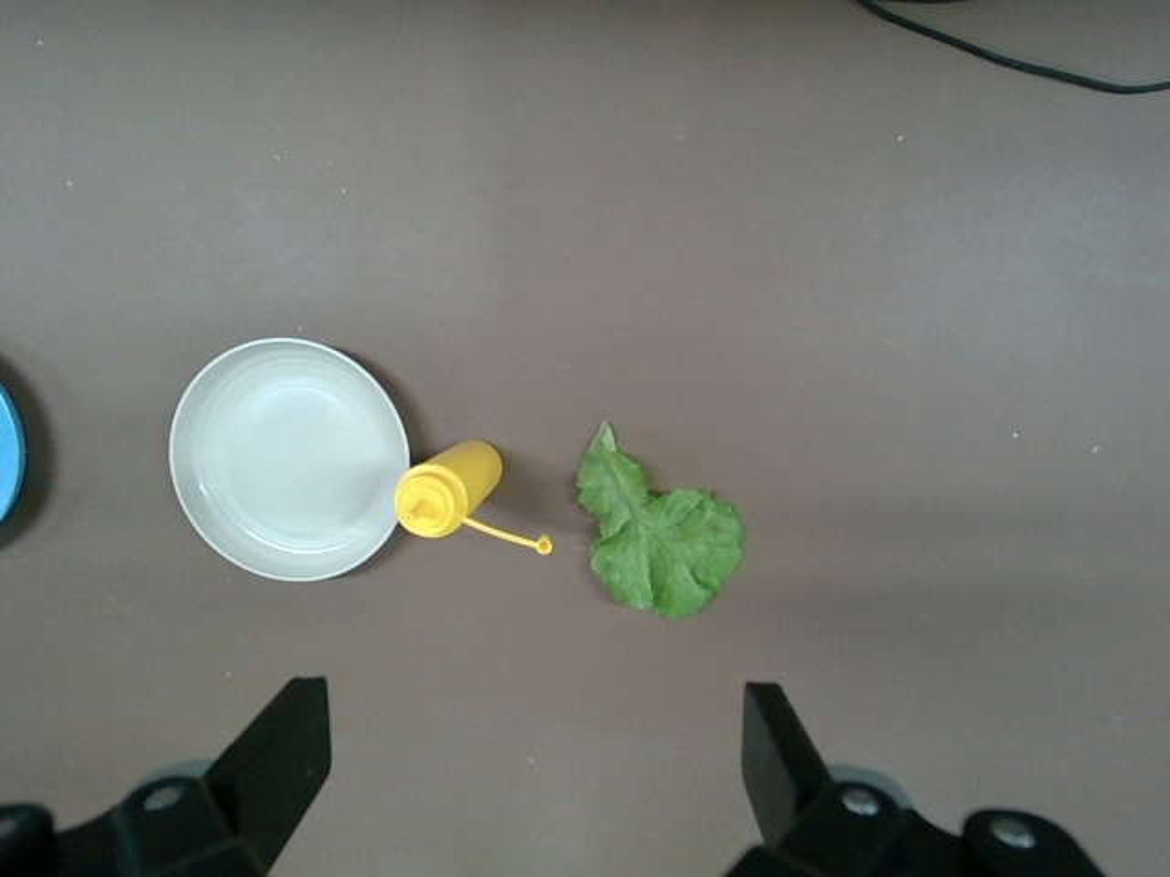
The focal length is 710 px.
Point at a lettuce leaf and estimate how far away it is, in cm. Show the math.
Pixel: (657, 539)
Edges: (576, 488), (723, 584)
Span in the image = √((723 − 576)² + (584 − 488)²) = 176 px
Physical span ≈ 14.5 cm
Distance from the camera = focal length × physical span ÷ span in the image = 710 × 14.5 ÷ 176 = 58.5 cm
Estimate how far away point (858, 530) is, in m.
0.578
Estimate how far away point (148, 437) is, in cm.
59.4
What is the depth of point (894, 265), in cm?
54.7
